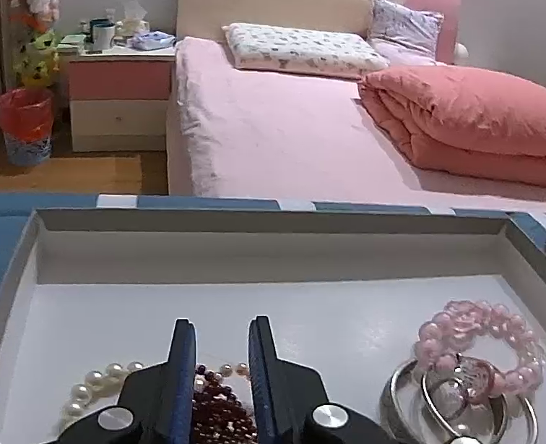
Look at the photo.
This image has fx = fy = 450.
The camera is separated from the spot at pixel (250, 241) by 26 cm.
Compared with the spot at pixel (424, 336), the spot at pixel (498, 62) is farther from the lens by 217 cm.
Seen from the camera, the spot at pixel (518, 296) lies at a depth of 28 cm.
In this photo, of the spot at pixel (1, 11) and the spot at pixel (329, 186), the one closer to the camera is the spot at pixel (329, 186).
Measured from the camera, the spot at pixel (149, 33) is 180 cm away.
distance from the spot at pixel (250, 241) to the spot at pixel (518, 296) is roughly 19 cm
